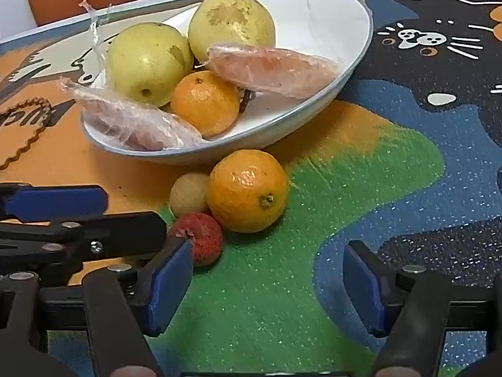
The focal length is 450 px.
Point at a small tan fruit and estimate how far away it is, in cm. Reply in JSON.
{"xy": [188, 194], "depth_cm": 22.4}
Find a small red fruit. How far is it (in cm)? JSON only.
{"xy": [198, 227], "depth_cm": 20.7}
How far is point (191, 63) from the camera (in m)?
0.317
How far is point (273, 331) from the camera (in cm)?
17.6
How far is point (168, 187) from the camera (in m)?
0.268
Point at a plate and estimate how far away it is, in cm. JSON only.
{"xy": [315, 19], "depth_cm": 32.8}
